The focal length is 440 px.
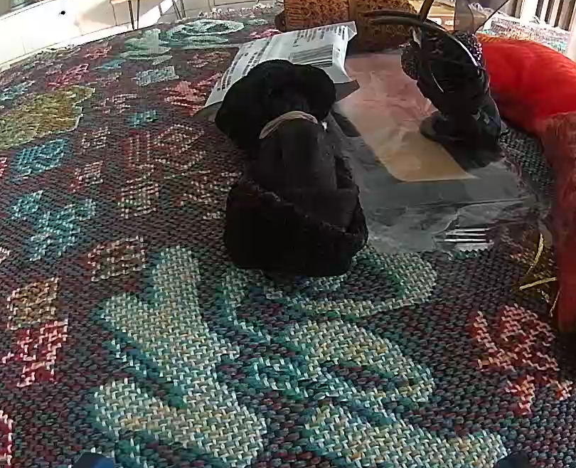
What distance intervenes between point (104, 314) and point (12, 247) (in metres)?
0.074

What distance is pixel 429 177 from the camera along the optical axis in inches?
7.22

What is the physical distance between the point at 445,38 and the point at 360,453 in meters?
0.167

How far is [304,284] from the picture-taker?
0.151 meters

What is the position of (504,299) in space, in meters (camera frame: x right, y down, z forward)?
(0.079, 0.021, 0.146)

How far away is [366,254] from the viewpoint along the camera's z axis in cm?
16.3

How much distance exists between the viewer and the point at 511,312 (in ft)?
0.463

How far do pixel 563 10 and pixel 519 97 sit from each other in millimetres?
2372

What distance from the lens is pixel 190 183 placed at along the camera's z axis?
0.198m

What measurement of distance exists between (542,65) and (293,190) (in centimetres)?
19.6

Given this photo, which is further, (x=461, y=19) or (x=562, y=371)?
(x=461, y=19)

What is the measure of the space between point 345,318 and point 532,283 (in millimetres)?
78

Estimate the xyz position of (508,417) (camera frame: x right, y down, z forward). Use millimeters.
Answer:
(67, 52, 111)

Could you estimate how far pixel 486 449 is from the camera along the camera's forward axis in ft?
0.338

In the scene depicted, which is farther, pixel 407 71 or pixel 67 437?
pixel 407 71

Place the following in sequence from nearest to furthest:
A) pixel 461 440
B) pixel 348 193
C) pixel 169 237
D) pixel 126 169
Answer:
pixel 461 440, pixel 348 193, pixel 169 237, pixel 126 169

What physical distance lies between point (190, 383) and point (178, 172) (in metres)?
0.114

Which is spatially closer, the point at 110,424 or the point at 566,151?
the point at 110,424

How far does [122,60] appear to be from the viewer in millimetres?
367

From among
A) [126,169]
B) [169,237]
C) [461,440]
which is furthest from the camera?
[126,169]

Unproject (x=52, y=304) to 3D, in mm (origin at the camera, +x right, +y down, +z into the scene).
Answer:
(-89, 23, 147)

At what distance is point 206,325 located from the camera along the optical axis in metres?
0.139

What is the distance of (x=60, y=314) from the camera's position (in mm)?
143
